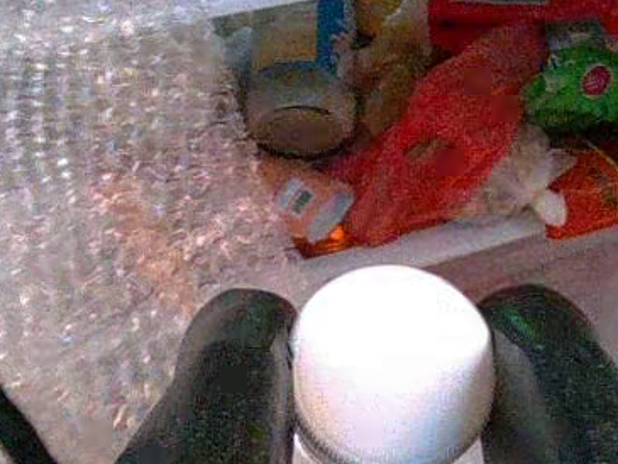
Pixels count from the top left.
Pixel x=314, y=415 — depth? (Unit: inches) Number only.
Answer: 3.4
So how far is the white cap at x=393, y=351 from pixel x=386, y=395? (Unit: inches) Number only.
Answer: 0.2
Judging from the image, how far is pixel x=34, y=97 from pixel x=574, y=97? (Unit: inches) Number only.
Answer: 16.3
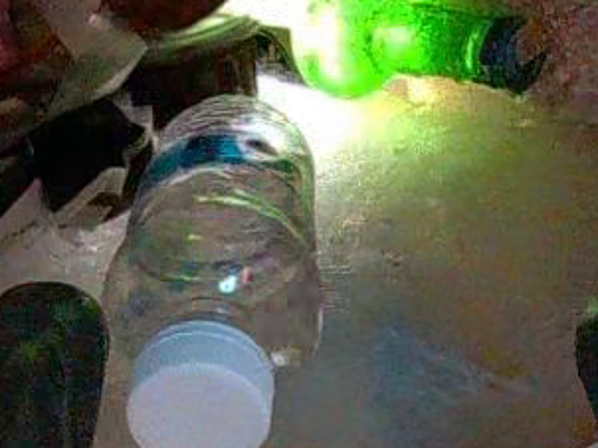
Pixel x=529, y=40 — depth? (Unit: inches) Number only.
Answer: 13.1
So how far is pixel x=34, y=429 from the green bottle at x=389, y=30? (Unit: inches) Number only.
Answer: 12.9
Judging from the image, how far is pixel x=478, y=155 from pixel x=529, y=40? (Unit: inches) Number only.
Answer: 2.0
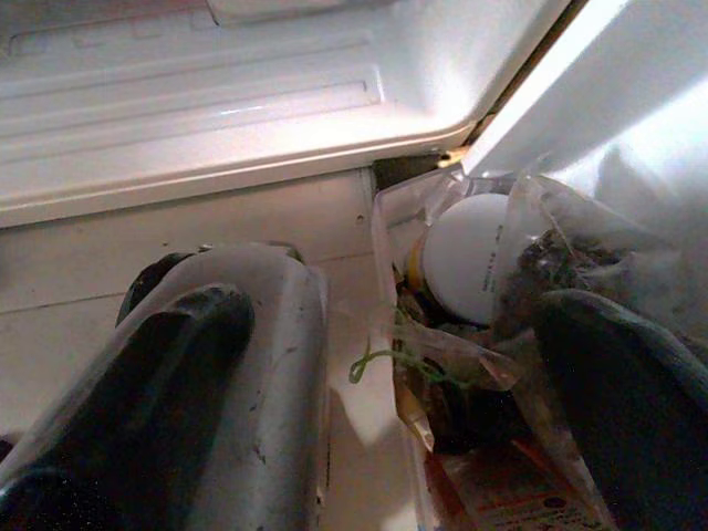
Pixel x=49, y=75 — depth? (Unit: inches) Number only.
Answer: 14.4
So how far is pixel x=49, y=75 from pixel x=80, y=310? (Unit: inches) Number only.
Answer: 8.7
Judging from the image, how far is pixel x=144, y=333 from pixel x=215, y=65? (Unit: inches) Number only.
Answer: 13.8
